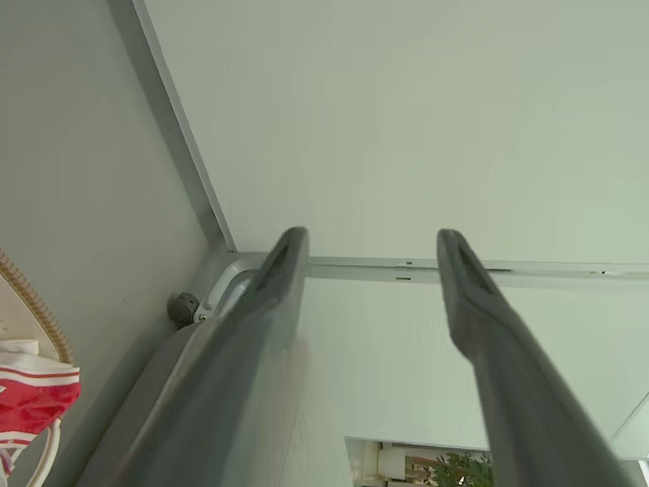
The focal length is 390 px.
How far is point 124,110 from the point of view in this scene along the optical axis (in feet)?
2.20

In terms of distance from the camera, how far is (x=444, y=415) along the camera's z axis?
1291 mm

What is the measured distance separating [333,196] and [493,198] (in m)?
0.31

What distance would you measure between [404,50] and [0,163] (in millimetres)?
553

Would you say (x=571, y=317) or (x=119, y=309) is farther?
(x=571, y=317)

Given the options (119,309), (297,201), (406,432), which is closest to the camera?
(119,309)

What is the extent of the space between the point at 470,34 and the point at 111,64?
57.1 cm

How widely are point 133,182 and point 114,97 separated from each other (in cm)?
14.4

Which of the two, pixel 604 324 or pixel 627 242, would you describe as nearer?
pixel 627 242

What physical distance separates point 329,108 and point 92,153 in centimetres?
37.9

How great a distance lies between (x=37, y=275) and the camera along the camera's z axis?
0.53 meters

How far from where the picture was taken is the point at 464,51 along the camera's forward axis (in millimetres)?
550

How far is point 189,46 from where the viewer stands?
0.62 m

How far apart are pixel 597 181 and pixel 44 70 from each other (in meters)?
0.89

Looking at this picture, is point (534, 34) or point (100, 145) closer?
point (534, 34)

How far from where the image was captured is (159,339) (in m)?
0.80

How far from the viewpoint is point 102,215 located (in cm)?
64.1

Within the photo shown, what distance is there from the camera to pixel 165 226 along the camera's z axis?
80.2 centimetres

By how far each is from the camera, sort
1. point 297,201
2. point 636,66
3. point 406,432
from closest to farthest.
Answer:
point 636,66
point 297,201
point 406,432

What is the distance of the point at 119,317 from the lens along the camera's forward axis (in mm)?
687

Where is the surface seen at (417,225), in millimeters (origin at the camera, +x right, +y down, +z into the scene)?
(195, -38, 795)

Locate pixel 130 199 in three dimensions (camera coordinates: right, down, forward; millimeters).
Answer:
(-336, -77, 701)

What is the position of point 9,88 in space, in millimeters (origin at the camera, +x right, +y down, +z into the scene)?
(-384, -189, 479)
